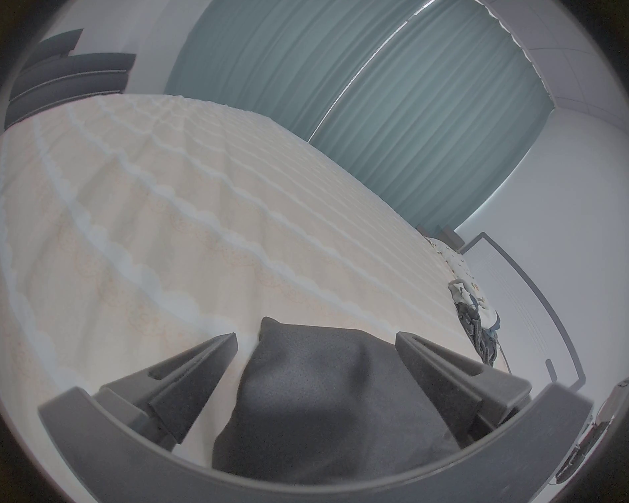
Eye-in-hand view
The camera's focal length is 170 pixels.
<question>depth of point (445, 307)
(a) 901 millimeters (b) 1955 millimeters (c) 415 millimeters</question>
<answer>(c)</answer>
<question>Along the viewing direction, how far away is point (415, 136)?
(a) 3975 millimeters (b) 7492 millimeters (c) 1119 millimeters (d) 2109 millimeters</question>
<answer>(c)</answer>
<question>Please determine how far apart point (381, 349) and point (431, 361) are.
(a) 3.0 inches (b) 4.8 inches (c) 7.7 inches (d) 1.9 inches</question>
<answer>(a)</answer>
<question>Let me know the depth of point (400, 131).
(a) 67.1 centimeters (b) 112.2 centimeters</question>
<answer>(b)</answer>
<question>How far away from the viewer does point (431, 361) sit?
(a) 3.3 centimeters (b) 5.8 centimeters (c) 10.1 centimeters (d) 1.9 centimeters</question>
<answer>(b)</answer>
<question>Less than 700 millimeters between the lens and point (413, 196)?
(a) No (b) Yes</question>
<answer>(a)</answer>
